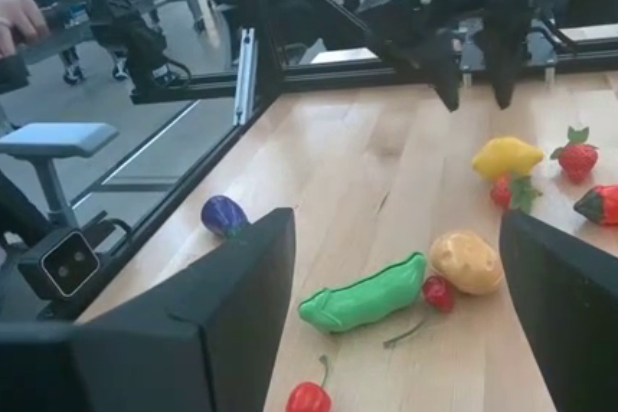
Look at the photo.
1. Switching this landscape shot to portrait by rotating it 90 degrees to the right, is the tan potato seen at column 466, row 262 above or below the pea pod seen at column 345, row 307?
below
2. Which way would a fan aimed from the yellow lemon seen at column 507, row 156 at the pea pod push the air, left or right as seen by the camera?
left
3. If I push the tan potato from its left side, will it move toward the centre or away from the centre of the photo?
away from the centre
